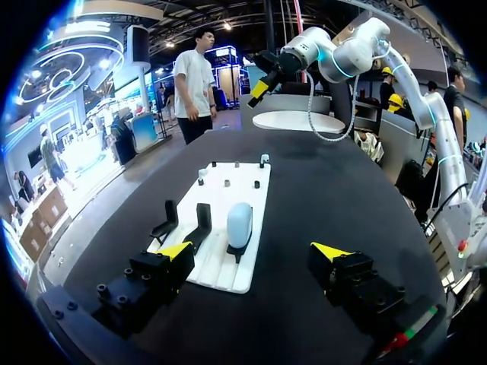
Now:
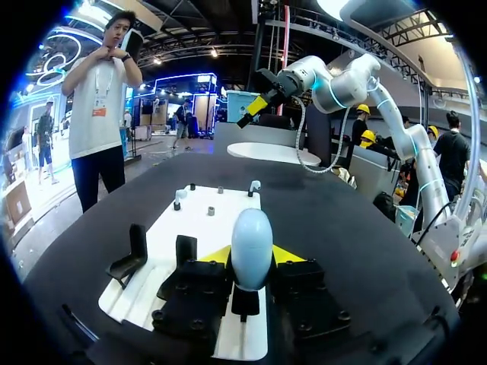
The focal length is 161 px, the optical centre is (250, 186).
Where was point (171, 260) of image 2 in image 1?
[194, 222]
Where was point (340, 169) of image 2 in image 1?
[367, 135]
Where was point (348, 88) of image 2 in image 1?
[350, 58]
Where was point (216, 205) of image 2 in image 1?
[231, 178]
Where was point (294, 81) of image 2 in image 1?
[296, 57]
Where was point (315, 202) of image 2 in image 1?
[323, 171]
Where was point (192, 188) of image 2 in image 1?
[213, 166]
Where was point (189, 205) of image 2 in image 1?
[210, 180]
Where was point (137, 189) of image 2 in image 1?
[169, 171]
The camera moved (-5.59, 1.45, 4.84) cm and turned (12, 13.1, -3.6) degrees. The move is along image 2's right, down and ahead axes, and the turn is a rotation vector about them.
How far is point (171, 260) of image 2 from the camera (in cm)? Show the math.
Same point in image 1: (194, 222)
Lens distortion: too large to triangulate
Estimated depth ≈ 14.4 cm
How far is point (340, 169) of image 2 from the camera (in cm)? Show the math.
Same point in image 1: (367, 135)
Lens distortion: too large to triangulate
Estimated depth ≈ 125.0 cm
